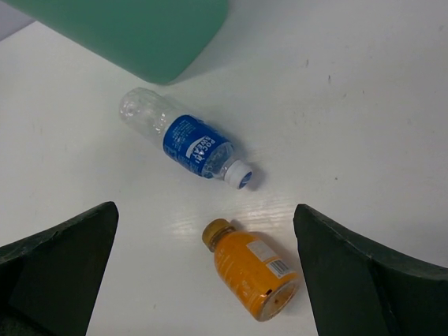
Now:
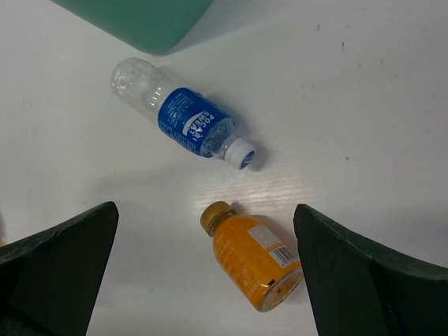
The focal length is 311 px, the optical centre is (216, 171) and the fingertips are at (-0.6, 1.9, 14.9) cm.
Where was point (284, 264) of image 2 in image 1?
[280, 275]
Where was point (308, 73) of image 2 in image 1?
[299, 102]
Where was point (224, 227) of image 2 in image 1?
[224, 242]
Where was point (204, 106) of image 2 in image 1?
[206, 131]
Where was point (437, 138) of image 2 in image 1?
[415, 160]
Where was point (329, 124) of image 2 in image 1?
[318, 147]
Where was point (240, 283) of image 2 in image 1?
[239, 294]
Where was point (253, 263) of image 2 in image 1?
[252, 274]
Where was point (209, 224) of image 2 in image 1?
[210, 240]
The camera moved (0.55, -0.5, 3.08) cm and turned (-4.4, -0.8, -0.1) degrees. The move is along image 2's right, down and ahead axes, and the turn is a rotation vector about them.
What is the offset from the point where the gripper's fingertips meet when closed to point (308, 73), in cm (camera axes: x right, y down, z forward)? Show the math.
Match in image 1: (299, 102)
Lens distortion: small
Corrected for the turn = (299, 102) rotated by (4.4, 0.8, 0.1) degrees = (306, 76)
Parallax in y = 76 − 73 = 3 px, too small to triangulate
Depth ≈ 34.3 cm
Right of the camera ≈ 10.3 cm
Down from the camera ≈ -10.9 cm
From the fingertips = (right, down, depth) − fingertips = (10.3, -10.9, 34.3) − (-0.6, 1.9, 14.9) = (10.9, -12.8, 19.4) cm
Between the fingers? no
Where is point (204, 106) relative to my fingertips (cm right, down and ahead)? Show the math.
Match in image 1: (206, 131)
Lens distortion: small
Corrected for the turn = (206, 131) rotated by (4.4, 0.8, 0.1) degrees = (210, 106)
Parallax in x = 210 − 204 = 6 px, too small to triangulate
Depth ≈ 34.0 cm
Right of the camera = (x − centre x) × depth ÷ focal length = (204 − 216) × 34.0 ÷ 311 = -1.3 cm
Down from the camera = (y − centre y) × depth ÷ focal length = (106 − 171) × 34.0 ÷ 311 = -7.1 cm
From the fingertips = (right, down, depth) − fingertips = (-1.3, -7.1, 34.0) − (-0.6, 1.9, 14.9) = (-0.7, -9.0, 19.1) cm
Between the fingers? no
